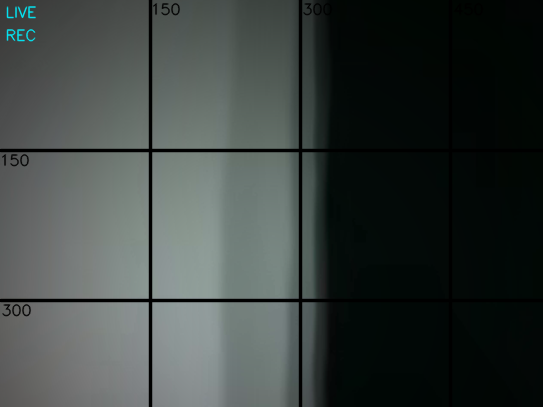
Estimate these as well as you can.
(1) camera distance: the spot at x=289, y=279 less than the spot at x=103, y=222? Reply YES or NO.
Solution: NO.
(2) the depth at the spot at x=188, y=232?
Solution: 0.205 metres.
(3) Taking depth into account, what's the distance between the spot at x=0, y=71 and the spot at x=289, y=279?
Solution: 0.075 metres.
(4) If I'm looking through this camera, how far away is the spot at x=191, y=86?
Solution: 0.222 metres.
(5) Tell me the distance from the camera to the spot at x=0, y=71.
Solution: 0.186 metres.
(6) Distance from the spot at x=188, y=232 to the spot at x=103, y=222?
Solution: 0.021 metres.
